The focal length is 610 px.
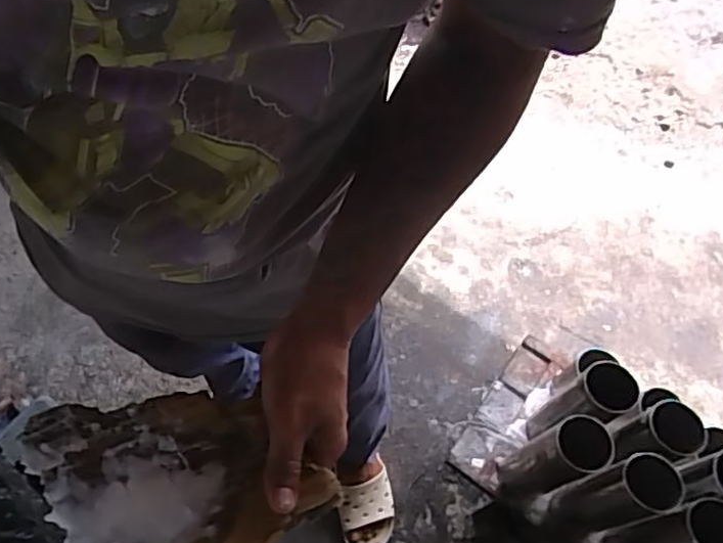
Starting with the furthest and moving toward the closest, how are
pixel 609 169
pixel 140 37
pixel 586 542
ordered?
pixel 609 169 → pixel 586 542 → pixel 140 37

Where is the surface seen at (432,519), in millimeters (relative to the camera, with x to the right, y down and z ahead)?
(127, 463, 1163)

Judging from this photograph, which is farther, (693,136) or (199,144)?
(693,136)

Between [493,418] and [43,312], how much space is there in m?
0.942

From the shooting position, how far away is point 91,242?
0.385 meters

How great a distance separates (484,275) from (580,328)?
0.231 metres

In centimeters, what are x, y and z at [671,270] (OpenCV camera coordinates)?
(70.0, -0.2, 149.8)

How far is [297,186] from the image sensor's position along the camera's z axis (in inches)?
15.82

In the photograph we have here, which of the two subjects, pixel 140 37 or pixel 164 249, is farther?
pixel 164 249

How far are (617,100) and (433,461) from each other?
46.64 inches

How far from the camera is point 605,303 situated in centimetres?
144.1

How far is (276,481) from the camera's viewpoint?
0.384 meters

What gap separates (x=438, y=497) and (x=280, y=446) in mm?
882

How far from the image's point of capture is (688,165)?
1737mm

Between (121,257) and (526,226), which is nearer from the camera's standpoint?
(121,257)

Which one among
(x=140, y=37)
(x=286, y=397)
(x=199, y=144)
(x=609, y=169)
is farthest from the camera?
(x=609, y=169)

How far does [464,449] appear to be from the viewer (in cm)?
103.0

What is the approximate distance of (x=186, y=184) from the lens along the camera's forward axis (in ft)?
1.137

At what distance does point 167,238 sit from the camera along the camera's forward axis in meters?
0.382

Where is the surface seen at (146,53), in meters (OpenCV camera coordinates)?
(-0.100, -0.101, 0.275)

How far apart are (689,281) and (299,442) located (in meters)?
1.353

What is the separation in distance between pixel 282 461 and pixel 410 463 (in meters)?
0.872

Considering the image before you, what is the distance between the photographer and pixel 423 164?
0.395 meters
